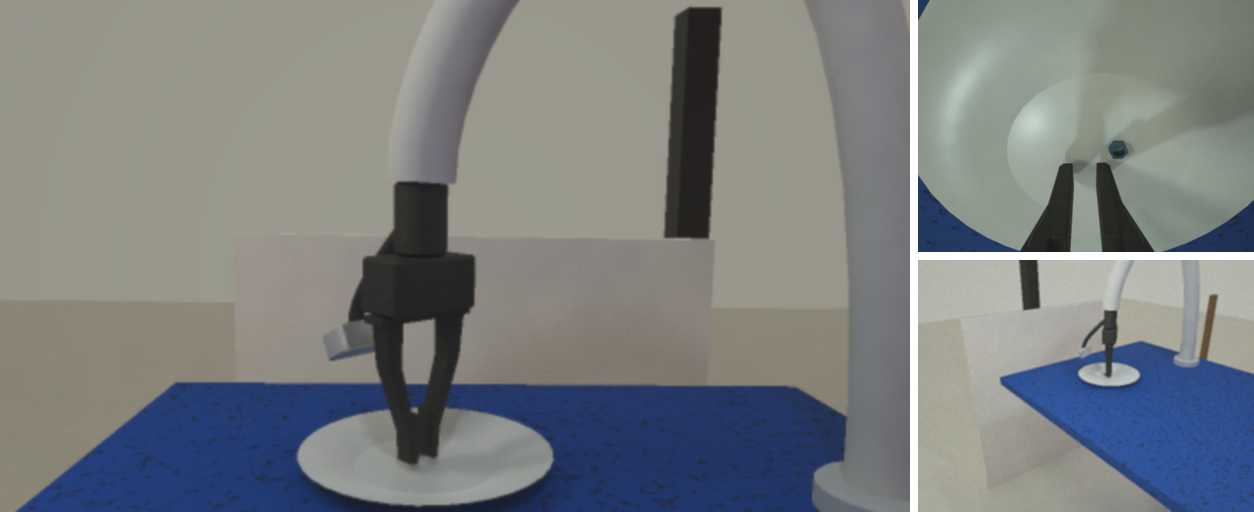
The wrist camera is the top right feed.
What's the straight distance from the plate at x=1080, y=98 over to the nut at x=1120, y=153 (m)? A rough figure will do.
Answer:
0.04 metres or so.
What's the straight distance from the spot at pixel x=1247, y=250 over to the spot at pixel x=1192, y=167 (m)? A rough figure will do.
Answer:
0.16 metres or so.
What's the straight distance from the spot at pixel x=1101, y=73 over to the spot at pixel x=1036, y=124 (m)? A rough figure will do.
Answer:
0.04 metres or so.
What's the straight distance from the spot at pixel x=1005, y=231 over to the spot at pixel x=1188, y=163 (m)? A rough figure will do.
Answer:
0.14 metres or so.
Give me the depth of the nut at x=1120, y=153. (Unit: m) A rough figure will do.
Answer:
Estimated at 0.09 metres.
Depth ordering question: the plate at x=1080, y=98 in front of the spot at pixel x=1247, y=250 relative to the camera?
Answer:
Yes
